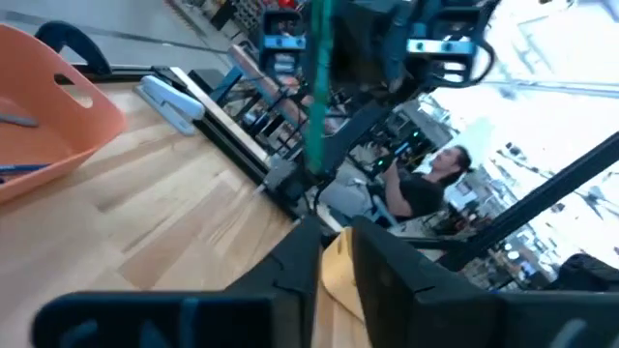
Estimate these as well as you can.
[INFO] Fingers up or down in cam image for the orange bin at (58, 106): Up.
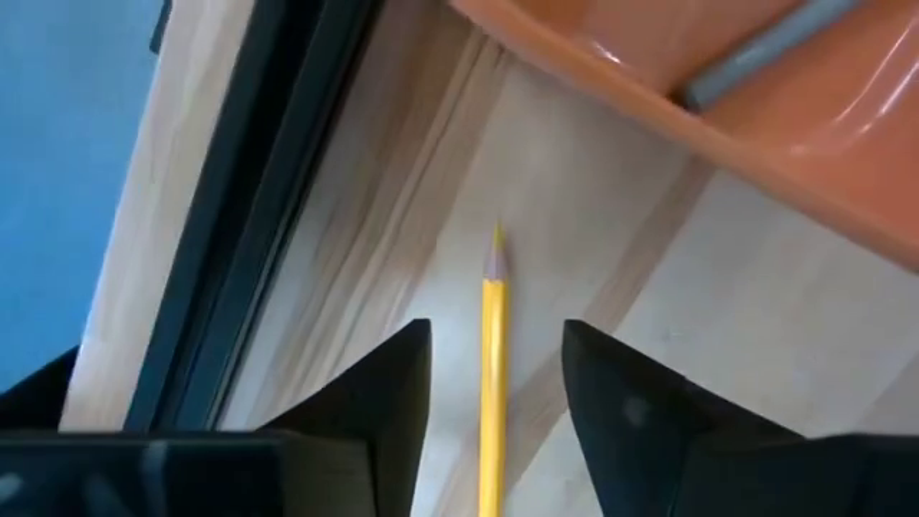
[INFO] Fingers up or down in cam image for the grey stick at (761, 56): Up.
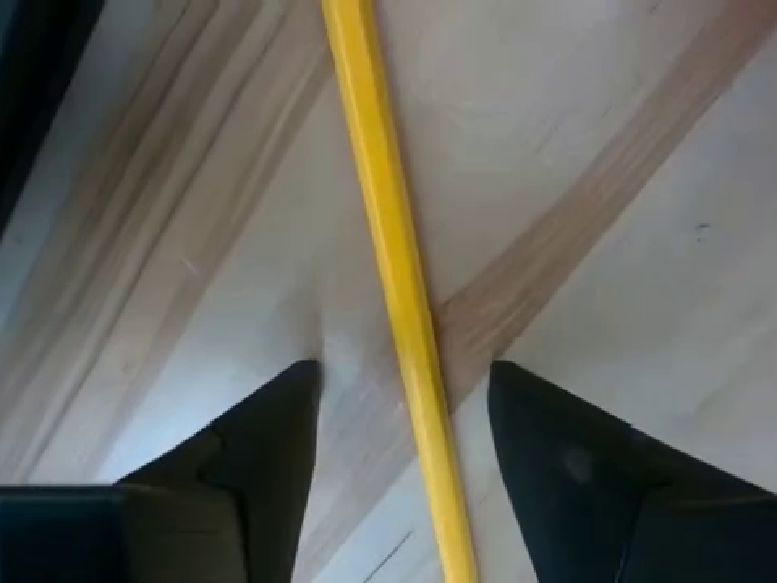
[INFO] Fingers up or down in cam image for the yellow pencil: Up.
